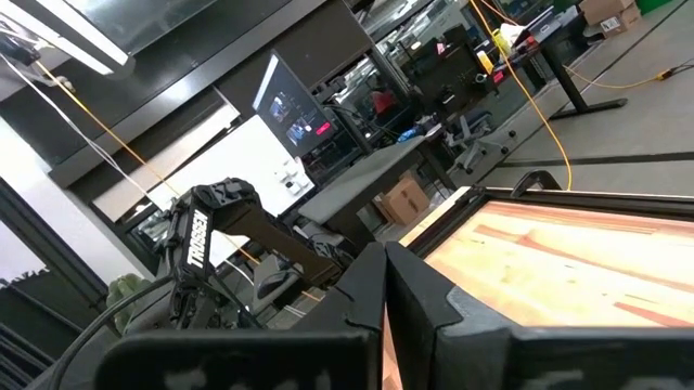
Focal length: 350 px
The front-to-back separation from the spot at (444, 56) back to the spot at (409, 226) is 1.1 m.
The spot at (45, 200) is at a depth of 3.1 m.
Given the spot at (341, 365) and the spot at (201, 80), the farther one from the lens is the spot at (201, 80).
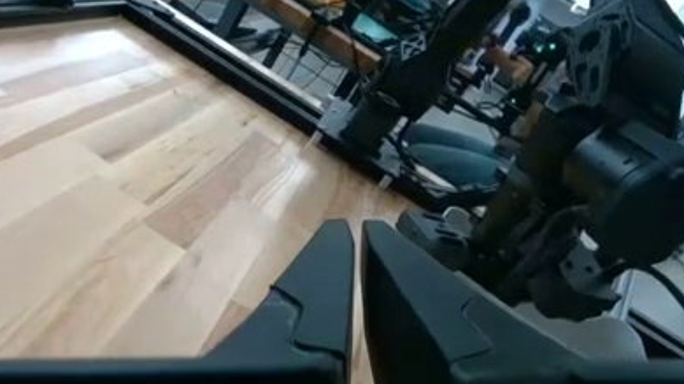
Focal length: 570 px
The front-to-back separation from the spot at (618, 227) back to the spot at (304, 95) is 0.5 m.
The spot at (111, 97) is at a depth of 0.5 m.
Given the spot at (193, 223) and the spot at (97, 86), the farther one from the lens is the spot at (97, 86).
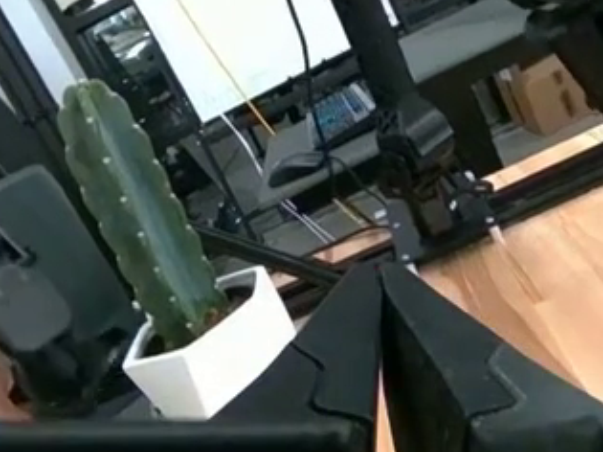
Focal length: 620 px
The front-to-back separation from the spot at (418, 41) back to the spot at (286, 96) is 2.0 m.
The spot at (401, 274) is at a depth of 0.1 m.
Given the spot at (318, 150) and the spot at (125, 167), the farther one from the lens is the spot at (318, 150).
